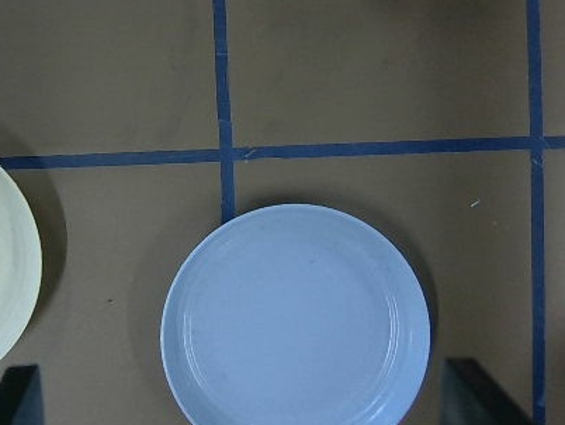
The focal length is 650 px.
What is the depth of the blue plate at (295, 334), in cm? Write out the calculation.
Real size ≈ 20.2 cm
Opposite edges: (160, 337), (432, 337)
Size in pixels = 432 − 160 = 272 px
Distance = focal length × real size / size in pixels = 650 × 20.2 / 272 = 48.3 cm
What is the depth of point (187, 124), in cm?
50.4
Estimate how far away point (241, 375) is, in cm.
50.6
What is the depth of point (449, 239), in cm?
50.5
